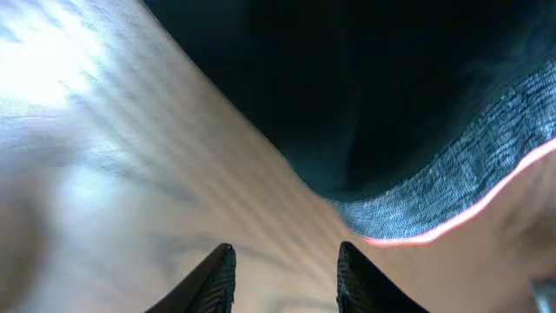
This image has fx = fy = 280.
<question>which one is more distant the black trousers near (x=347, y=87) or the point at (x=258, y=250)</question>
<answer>the point at (x=258, y=250)</answer>
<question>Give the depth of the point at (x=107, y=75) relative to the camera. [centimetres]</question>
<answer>10.1 centimetres</answer>
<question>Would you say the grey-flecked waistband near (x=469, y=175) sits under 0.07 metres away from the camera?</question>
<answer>no</answer>
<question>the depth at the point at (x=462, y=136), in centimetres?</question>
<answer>11.4 centimetres</answer>
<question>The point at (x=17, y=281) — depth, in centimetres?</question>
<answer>14.2 centimetres</answer>
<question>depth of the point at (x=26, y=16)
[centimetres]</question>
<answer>8.7 centimetres</answer>
